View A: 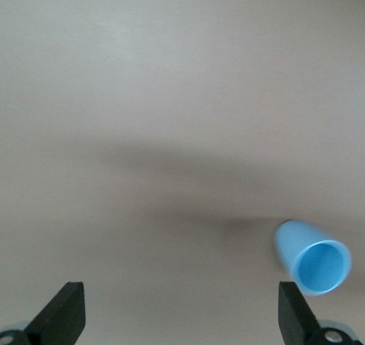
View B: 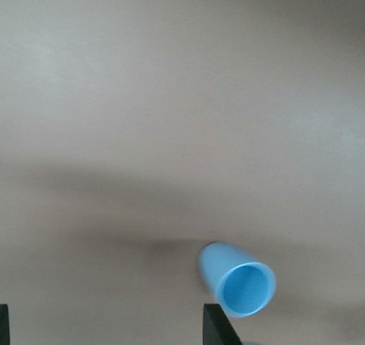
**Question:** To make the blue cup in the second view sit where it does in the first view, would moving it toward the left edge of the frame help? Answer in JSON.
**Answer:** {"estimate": "no"}

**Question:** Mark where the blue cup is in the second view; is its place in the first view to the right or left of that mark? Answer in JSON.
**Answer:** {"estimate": "right"}

